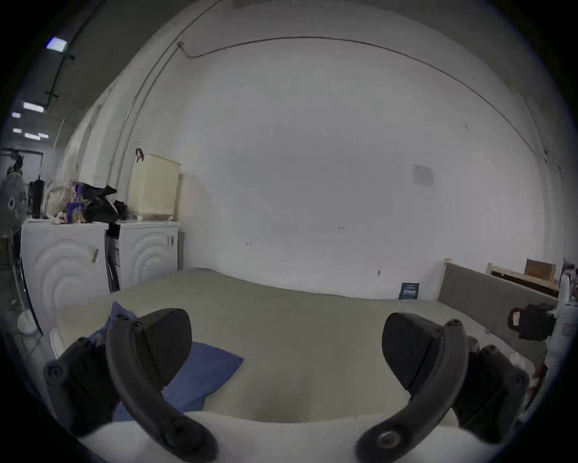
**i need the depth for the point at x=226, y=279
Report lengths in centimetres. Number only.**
114.0

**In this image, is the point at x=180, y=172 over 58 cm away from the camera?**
yes

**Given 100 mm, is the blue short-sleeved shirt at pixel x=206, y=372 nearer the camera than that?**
no

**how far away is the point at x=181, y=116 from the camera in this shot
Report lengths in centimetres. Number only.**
130.5

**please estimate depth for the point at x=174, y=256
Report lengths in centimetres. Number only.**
115.8

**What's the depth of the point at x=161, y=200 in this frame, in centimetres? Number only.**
108.3

